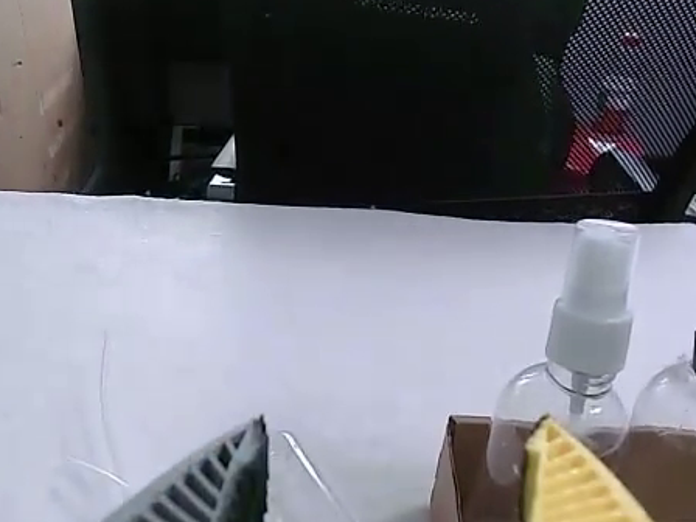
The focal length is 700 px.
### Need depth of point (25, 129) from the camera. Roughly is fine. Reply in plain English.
I'd estimate 57 in.

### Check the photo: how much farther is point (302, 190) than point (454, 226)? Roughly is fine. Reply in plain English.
That's about 7 in.

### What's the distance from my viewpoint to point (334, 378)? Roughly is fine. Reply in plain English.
Around 15 in.

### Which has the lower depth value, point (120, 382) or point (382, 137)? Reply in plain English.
Point (120, 382) is closer to the camera.

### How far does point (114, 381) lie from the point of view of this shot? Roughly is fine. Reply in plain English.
15 in.

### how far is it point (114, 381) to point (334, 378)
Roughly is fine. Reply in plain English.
~5 in

